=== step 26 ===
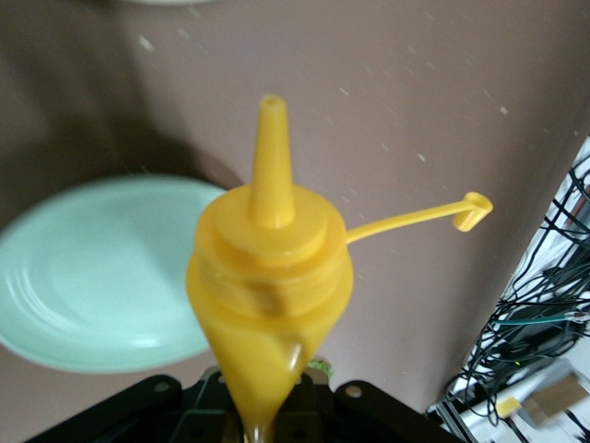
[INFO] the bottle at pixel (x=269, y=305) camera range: 9.4 cm
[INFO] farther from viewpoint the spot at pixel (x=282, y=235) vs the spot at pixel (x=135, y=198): The spot at pixel (x=135, y=198)
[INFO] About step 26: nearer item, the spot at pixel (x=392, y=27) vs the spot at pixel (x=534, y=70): The spot at pixel (x=392, y=27)
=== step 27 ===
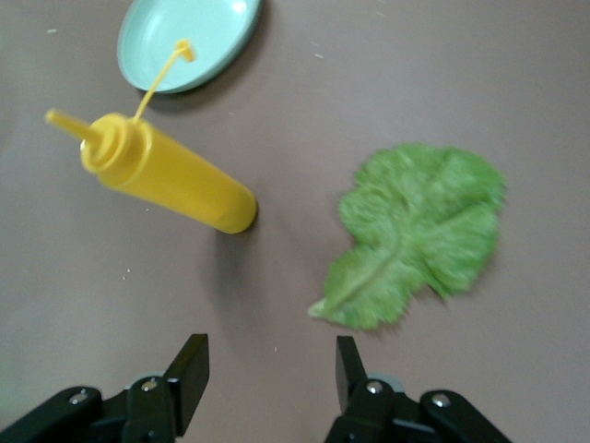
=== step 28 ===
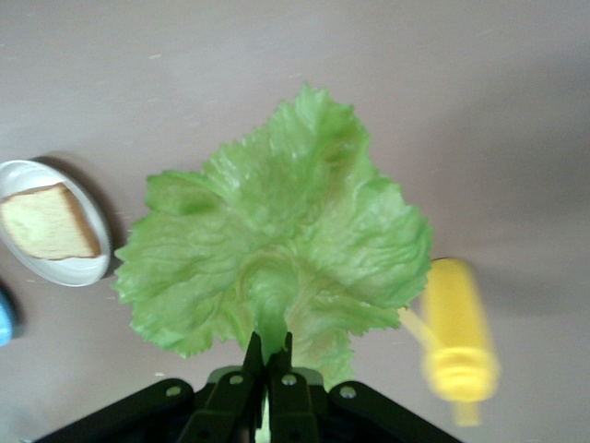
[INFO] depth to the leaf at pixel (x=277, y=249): 15.6 cm
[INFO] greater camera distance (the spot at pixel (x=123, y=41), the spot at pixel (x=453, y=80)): The spot at pixel (x=123, y=41)
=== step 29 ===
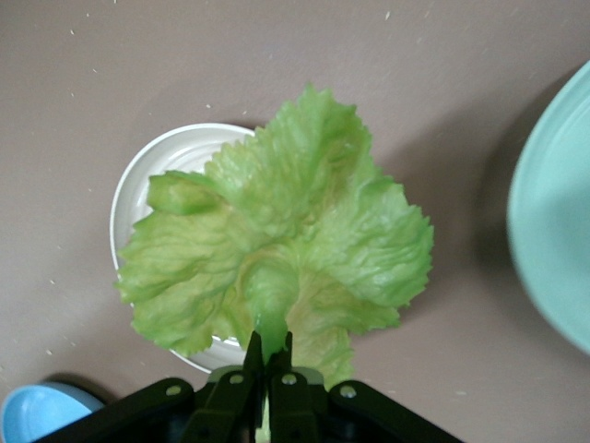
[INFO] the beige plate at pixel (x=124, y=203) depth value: 28.8 cm
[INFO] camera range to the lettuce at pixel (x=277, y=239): 16.3 cm
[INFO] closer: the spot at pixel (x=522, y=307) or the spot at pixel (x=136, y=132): The spot at pixel (x=522, y=307)
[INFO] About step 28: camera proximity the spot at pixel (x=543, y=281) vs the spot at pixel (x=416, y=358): The spot at pixel (x=543, y=281)
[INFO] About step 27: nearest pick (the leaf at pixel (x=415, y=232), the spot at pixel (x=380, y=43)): The leaf at pixel (x=415, y=232)
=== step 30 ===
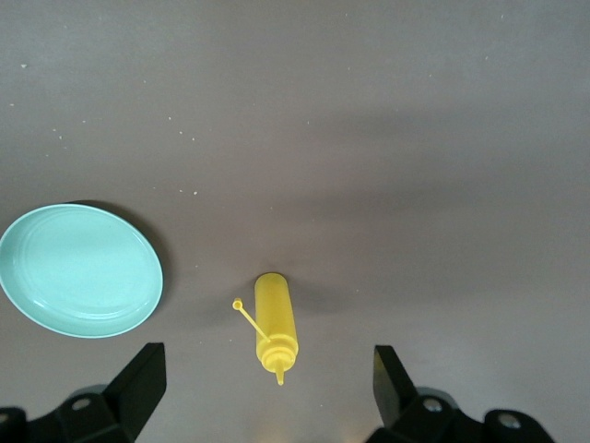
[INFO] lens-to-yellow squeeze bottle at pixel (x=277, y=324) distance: 41.1 cm
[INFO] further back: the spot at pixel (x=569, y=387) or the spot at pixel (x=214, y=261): The spot at pixel (x=569, y=387)
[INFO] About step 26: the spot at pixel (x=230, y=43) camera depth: 20.2 cm
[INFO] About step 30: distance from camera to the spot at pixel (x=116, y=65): 39.5 cm
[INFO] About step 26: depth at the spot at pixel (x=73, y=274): 25.3 cm
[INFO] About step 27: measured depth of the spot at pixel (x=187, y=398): 13.0 cm
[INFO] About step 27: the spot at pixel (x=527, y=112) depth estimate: 26.6 cm
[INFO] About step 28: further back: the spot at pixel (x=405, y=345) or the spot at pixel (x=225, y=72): The spot at pixel (x=405, y=345)
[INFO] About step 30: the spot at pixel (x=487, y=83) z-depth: 44.9 cm
